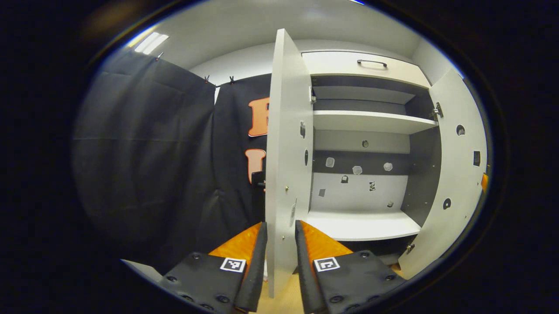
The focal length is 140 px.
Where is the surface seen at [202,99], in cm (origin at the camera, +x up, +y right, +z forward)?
(23.6, -26.8, 39.4)

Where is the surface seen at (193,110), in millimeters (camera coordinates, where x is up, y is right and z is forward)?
(179, -276, 367)

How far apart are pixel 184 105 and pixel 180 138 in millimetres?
118

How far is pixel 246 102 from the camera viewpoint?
0.420m

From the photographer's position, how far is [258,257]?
0.214ft

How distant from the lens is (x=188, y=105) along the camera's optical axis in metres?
0.343

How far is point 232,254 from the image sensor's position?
2.55 inches

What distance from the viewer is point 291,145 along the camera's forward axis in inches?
4.03

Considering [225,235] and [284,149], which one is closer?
[284,149]

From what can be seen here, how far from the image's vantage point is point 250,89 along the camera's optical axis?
41.5 centimetres

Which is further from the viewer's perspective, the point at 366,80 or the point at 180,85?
the point at 180,85

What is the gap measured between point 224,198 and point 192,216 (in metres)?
0.138

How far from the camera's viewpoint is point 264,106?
1.303ft

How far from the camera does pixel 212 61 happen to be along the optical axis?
4.329ft

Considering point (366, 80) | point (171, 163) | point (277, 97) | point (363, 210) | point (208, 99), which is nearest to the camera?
point (277, 97)

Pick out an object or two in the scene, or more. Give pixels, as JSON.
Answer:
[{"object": "shoe cabinet", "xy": [362, 131]}]

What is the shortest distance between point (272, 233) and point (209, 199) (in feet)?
1.362

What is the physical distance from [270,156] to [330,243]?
8.1 centimetres
